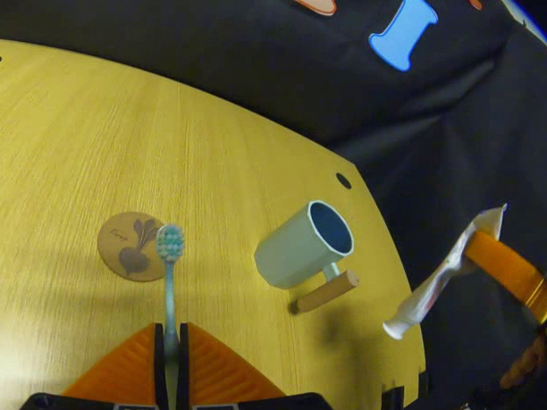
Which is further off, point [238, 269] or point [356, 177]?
Point [356, 177].
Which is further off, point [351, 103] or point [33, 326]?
Point [351, 103].
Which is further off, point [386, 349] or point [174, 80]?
Point [174, 80].
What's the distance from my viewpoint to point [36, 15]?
About 300 mm.
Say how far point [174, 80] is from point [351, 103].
About 472 mm.
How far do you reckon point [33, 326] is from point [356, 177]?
About 860 mm.
